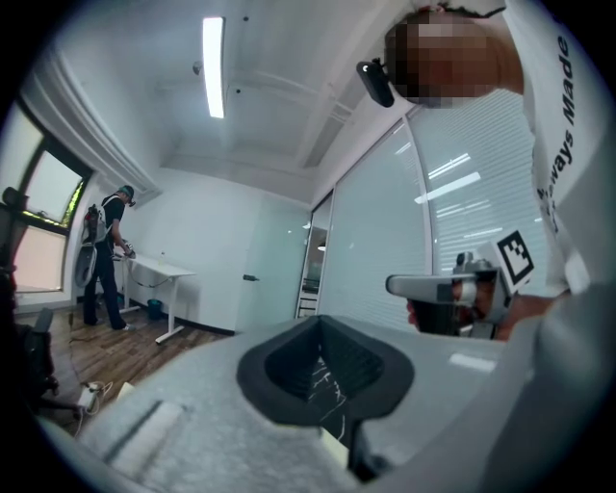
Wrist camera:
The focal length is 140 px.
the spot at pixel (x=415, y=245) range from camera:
0.6 m
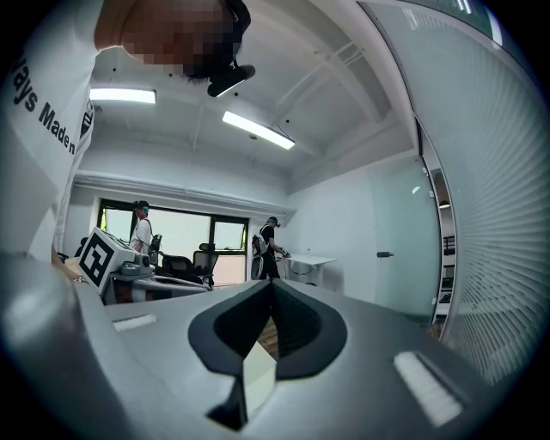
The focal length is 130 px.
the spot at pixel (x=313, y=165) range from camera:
2.9 m
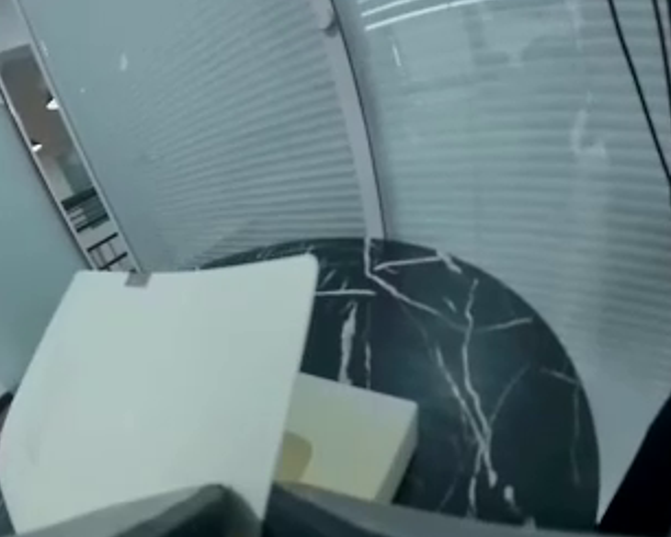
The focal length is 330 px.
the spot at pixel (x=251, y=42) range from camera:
0.6 m
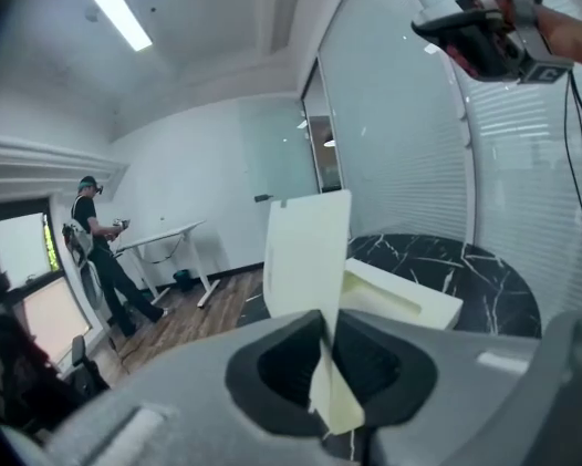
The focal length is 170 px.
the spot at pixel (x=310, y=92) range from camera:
1.8 m
